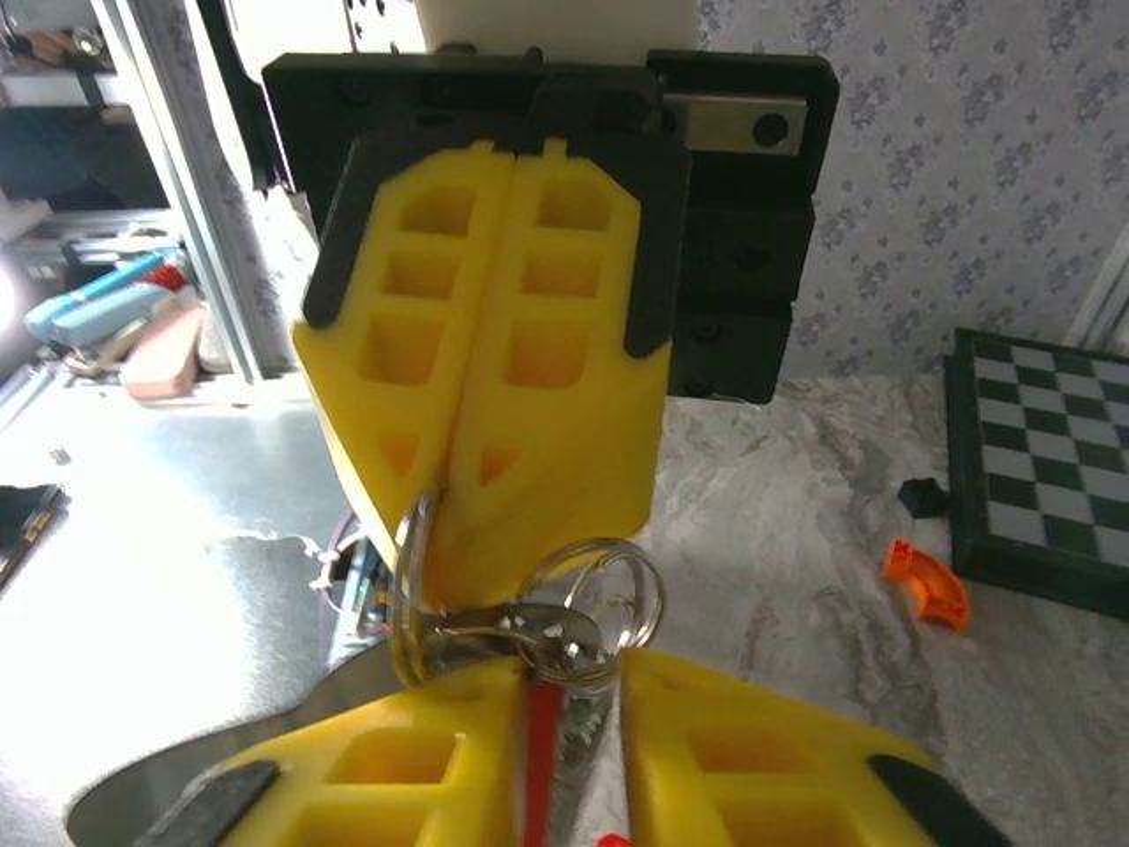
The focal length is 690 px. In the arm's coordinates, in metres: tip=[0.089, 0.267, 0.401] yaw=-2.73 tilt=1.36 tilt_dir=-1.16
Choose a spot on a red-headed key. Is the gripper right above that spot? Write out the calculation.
Red-headed key: pixel (537, 761)
Spot straight below the gripper: (574, 685)
Gap right in the picture ≈ -0.005 m
Gap up in the picture ≈ -0.006 m
Picture right, in the arm's axes = (cos(yaw), sin(yaw)) = (cos(-2.73), sin(-2.73)) = (-0.916, -0.400)
Picture up, in the arm's axes = (-sin(yaw), cos(yaw)) = (0.400, -0.916)
Move = gap right · picture right + gap up · picture up = -0.005 · (-0.916, -0.400) + (-0.006) · (0.400, -0.916) = (0.002, 0.007) m
New position = tip + move = (0.089, 0.267) + (0.002, 0.007) = (0.091, 0.274) m
Distance to move = √(0.002² + 0.007²) = 0.007 m
Lined up (within 0.02 m)? 0.007 < 0.02, so yes
